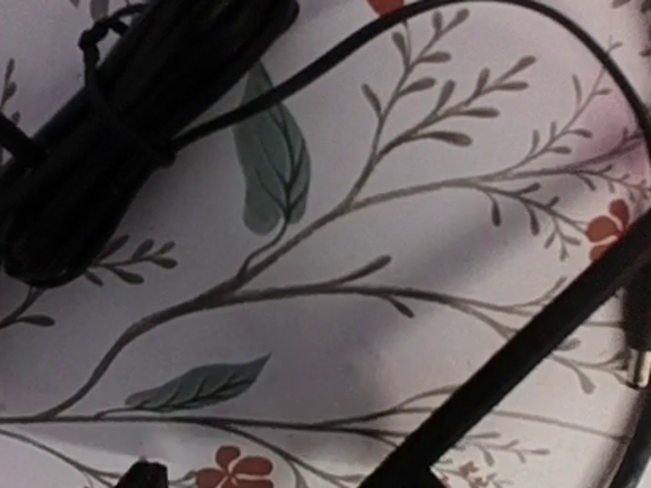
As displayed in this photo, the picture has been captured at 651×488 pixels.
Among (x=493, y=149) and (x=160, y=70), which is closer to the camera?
(x=160, y=70)

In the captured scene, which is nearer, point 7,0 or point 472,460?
point 7,0

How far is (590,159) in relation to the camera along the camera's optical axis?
92 millimetres

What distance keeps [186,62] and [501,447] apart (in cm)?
9.6

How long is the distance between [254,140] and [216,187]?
1.0cm

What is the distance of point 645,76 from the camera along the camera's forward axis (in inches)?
3.50

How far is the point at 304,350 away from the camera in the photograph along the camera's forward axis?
3.86 inches

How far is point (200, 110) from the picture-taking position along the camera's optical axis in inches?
2.92

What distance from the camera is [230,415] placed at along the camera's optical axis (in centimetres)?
10.1

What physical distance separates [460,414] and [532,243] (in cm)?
3.4

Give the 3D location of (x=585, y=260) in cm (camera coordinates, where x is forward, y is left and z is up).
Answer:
(9.7, -5.1, -0.4)

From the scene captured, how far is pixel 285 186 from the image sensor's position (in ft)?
0.30

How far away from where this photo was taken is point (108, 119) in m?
0.07

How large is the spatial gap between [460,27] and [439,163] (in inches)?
0.94

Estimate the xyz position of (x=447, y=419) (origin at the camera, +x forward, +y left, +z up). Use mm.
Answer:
(85, -20, -29)

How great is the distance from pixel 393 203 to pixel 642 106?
5.2 cm

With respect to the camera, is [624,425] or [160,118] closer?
[160,118]

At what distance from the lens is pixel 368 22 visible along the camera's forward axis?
8.5 centimetres

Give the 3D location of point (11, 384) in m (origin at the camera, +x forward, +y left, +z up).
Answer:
(0.097, 0.065, -0.030)

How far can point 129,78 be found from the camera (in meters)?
0.07
